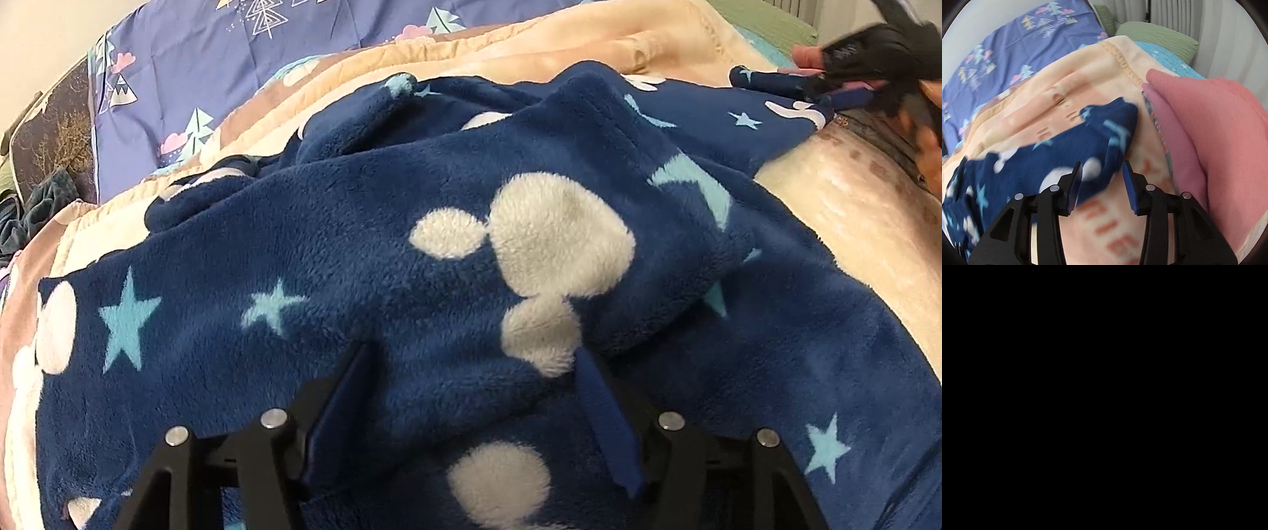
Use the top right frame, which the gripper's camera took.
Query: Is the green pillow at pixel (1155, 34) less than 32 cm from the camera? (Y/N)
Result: N
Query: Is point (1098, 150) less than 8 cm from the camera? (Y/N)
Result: N
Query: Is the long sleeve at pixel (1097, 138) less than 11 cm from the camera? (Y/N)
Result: N
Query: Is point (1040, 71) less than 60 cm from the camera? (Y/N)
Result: Y
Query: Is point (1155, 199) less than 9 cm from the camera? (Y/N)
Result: Y
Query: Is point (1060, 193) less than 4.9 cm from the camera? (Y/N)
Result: N
